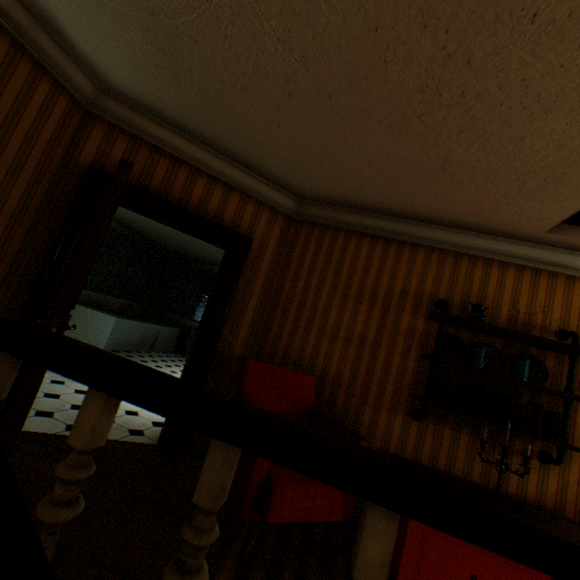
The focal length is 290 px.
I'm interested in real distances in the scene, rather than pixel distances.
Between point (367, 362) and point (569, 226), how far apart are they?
2392 mm

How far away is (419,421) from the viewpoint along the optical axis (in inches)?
119

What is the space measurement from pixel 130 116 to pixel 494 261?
4140 mm

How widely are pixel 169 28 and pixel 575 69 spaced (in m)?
2.43

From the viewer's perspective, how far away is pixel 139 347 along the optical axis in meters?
8.20

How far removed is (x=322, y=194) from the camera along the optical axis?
3457mm

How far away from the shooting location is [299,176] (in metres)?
3.23

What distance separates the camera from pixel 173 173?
312cm

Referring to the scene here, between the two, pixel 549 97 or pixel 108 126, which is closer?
pixel 549 97

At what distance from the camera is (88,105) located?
2729 millimetres

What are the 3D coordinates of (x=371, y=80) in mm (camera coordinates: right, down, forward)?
(531, -1373, 1898)

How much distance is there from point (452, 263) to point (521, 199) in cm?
93

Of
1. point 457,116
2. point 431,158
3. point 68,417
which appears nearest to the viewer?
point 457,116

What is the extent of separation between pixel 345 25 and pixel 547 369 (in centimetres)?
350

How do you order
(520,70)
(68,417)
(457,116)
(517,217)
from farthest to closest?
(68,417) → (517,217) → (457,116) → (520,70)

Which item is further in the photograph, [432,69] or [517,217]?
[517,217]

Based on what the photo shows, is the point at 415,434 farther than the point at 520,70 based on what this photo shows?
Yes

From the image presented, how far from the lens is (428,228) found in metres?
3.36

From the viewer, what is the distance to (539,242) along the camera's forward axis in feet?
10.1

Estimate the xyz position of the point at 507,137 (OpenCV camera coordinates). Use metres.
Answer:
(1.50, -1.06, 2.01)

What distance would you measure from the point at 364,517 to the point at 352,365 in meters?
2.79

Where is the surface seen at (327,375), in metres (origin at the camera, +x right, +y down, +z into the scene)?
(0.43, 0.97, 3.28)

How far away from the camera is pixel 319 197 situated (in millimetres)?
3537
